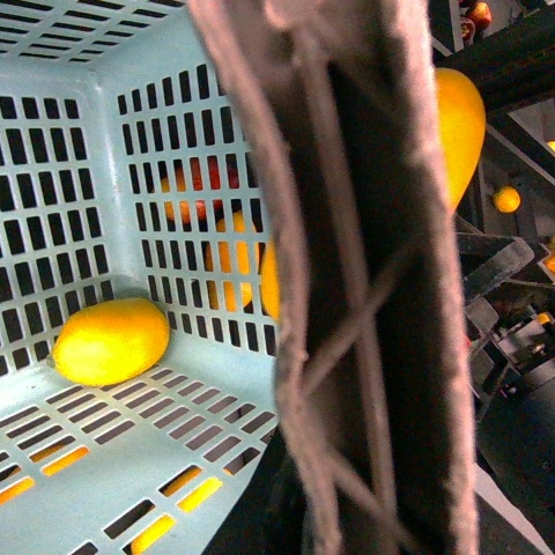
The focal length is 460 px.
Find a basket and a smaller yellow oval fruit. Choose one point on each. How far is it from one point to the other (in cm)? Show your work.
Basket: at (61, 106), depth ≈ 29.5 cm
Smaller yellow oval fruit: at (110, 341), depth ≈ 29.4 cm
Offset across the image ≈ 15.4 cm
Depth offset = 29.5 - 29.4 = 0.1 cm
Total distance = √(offset across the image² + depth offset²) = √(15.4² + 0.1²) = 15.4 cm
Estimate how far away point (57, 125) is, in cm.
29.5
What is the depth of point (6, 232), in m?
0.281
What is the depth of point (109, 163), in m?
0.319
